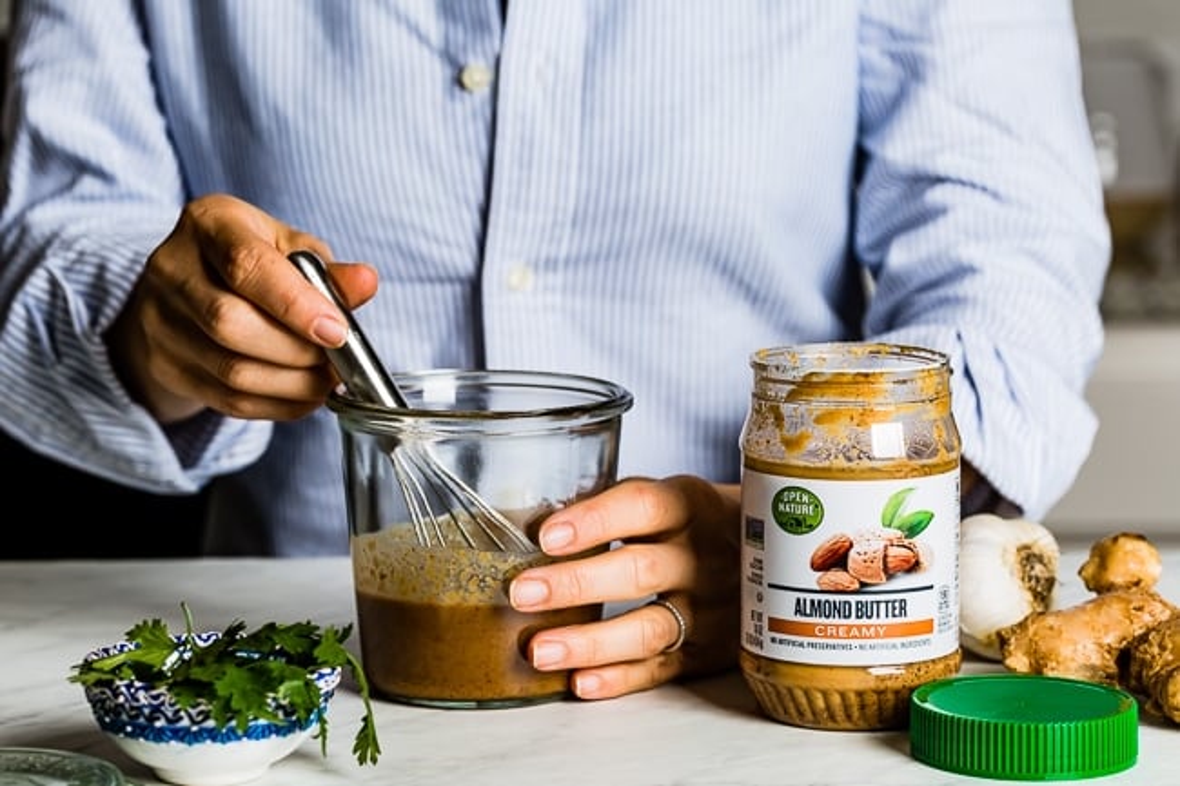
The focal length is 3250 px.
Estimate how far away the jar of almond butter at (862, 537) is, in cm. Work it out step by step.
Endpoints: (850, 342), (850, 731)
True size ≈ 13.1 cm
Apparent size = 731 - 342 = 389 px
Distance from the camera = focal length · true size / apparent size = 3250 · 13.1 / 389 = 109.4 cm
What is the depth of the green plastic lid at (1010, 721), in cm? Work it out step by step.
Endpoints: (909, 728), (1139, 728)
True size ≈ 7.6 cm
Apparent size = 1139 - 909 = 230 px
Distance from the camera = focal length · true size / apparent size = 3250 · 7.6 / 230 = 107.4 cm
